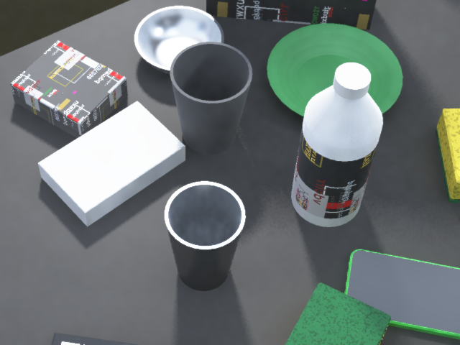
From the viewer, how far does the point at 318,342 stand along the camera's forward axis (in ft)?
2.48

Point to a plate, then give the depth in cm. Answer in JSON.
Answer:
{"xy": [319, 59], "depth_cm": 99.6}

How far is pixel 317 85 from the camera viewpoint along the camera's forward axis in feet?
3.19

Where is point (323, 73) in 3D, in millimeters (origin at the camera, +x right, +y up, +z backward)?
(103, 108, -984)

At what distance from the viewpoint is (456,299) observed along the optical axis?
0.82 m

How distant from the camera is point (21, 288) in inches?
32.30

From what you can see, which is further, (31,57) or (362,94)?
(31,57)

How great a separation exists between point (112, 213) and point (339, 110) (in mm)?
253

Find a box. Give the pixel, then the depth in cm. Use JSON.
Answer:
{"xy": [112, 162], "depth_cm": 87.6}

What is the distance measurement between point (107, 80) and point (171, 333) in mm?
282

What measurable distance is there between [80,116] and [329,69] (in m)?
0.28

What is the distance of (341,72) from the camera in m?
0.75

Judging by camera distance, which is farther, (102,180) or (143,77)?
(143,77)

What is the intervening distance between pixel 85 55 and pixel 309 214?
11.61 inches

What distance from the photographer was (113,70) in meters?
0.98

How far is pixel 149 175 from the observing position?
0.88 metres

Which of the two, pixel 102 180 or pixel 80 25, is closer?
pixel 102 180

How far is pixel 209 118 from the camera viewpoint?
857mm

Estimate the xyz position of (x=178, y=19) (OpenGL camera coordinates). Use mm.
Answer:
(-58, 171, -1006)
